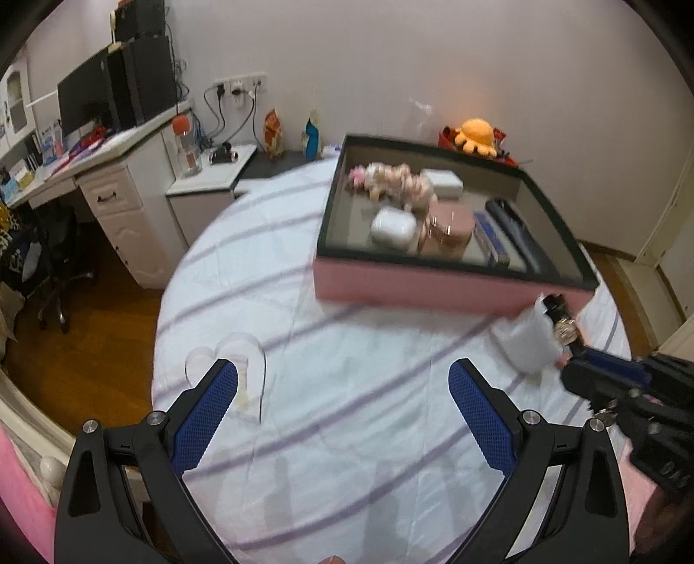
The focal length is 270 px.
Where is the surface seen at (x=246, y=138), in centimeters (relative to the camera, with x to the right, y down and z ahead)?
(-44.1, -68.5, 106.1)

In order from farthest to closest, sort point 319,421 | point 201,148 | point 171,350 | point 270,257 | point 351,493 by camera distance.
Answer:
1. point 201,148
2. point 270,257
3. point 171,350
4. point 319,421
5. point 351,493

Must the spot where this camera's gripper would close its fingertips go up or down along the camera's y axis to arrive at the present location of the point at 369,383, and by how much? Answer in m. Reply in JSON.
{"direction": "down", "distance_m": 0.034}

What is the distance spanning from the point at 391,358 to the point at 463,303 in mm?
79

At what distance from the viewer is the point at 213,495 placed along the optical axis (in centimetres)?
11.8

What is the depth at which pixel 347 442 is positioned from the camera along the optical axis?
0.150m

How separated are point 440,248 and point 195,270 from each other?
0.749 ft

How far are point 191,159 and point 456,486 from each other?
118.2 centimetres

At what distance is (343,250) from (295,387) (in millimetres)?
100

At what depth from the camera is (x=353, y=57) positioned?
0.777 m

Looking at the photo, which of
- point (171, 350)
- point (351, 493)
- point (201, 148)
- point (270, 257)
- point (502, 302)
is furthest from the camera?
point (201, 148)

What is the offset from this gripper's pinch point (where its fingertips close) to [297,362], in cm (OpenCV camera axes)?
(-3.0, 2.0, 5.4)

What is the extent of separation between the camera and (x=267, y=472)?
0.133 meters

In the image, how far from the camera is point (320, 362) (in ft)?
0.609

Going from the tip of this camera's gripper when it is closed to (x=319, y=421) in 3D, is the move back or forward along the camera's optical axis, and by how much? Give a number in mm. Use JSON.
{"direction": "forward", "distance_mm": 28}

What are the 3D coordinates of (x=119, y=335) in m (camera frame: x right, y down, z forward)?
(-1.034, 0.234, 0.921)

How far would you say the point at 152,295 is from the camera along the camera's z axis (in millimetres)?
1073

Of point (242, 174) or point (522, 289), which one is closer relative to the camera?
point (522, 289)

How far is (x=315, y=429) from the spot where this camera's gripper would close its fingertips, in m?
0.065

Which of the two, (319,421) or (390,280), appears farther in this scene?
(390,280)

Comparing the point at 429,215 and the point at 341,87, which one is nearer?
the point at 429,215

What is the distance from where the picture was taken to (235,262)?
242mm

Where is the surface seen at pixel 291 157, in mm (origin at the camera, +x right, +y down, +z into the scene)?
(-214, -555, 1059)

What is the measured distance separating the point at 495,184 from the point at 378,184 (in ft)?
0.695

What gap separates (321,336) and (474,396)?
13.1 cm

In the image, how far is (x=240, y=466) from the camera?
0.134 m

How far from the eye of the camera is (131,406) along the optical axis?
734 millimetres
